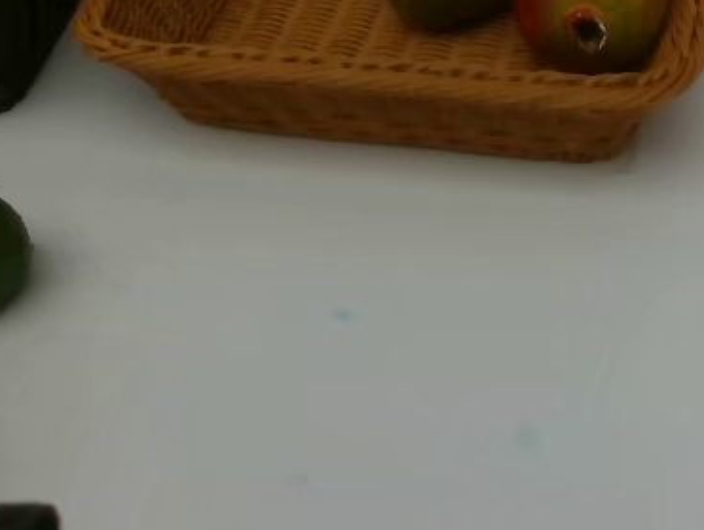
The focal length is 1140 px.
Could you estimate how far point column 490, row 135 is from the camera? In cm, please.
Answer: 54.5 centimeters
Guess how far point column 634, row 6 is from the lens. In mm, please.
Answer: 542 millimeters
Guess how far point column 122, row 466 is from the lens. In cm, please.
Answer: 46.4 centimeters
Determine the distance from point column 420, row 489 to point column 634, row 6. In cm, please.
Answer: 25.8 centimeters
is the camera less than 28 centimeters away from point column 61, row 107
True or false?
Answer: False
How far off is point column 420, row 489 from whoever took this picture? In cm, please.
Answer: 43.7 centimeters
